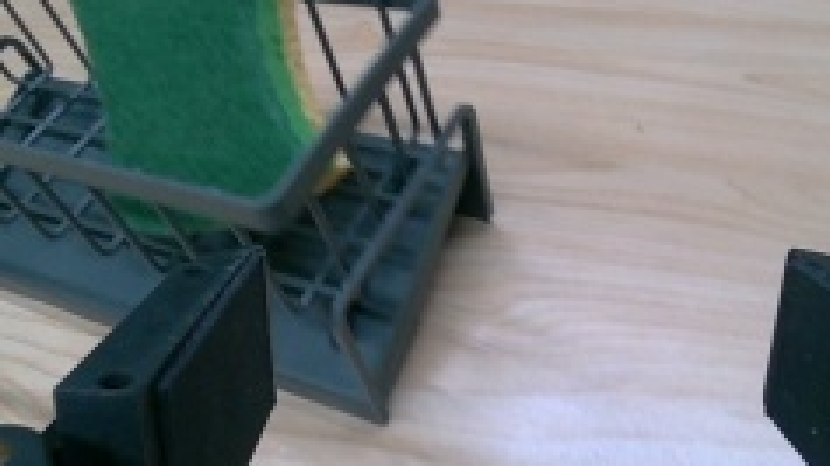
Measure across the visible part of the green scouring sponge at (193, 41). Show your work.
Physical size ≈ 6.5 cm
Endpoints: (89, 52), (294, 31)
Size in the image = sqrt((294 - 89)^2 + (52 - 31)^2) = 206 px
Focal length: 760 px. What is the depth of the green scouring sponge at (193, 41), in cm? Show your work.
Distance from the camera = focal length * physical size / size in the image = 760 * 6.5 / 206 = 24.0 cm
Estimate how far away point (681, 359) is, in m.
0.246
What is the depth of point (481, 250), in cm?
28.9
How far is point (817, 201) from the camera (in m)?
0.275
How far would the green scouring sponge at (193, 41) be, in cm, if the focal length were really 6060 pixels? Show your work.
Distance from the camera = focal length * physical size / size in the image = 6060 * 6.5 / 206 = 191.2 cm
